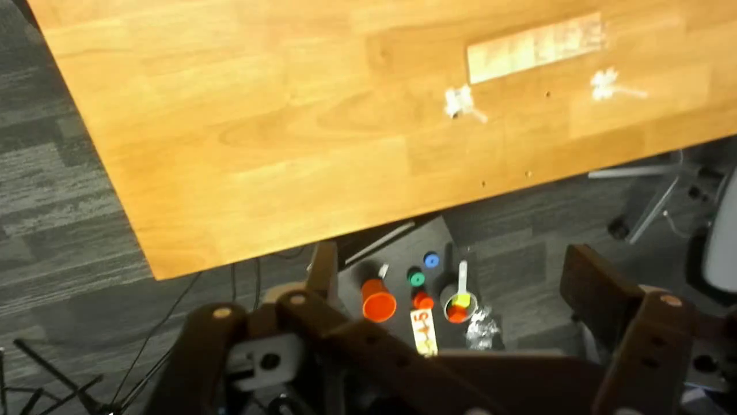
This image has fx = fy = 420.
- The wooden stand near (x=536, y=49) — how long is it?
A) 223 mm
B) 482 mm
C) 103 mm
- A)
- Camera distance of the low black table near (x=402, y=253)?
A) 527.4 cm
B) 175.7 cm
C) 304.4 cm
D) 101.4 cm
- D)
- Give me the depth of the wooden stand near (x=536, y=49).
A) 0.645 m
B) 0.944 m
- A)
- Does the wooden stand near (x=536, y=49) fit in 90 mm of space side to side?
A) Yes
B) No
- A)
